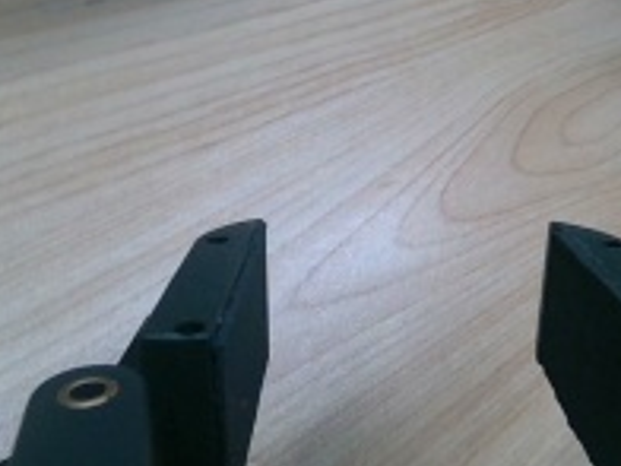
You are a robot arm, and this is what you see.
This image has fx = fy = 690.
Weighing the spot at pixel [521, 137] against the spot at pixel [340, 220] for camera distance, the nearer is the spot at pixel [340, 220].
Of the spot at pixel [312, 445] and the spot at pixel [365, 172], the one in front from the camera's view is the spot at pixel [312, 445].
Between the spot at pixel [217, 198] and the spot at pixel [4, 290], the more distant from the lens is the spot at pixel [217, 198].
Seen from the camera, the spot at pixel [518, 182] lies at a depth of 0.176 m.
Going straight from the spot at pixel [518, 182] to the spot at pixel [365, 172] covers 0.041 m.
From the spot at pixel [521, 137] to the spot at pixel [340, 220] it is 0.063 m.
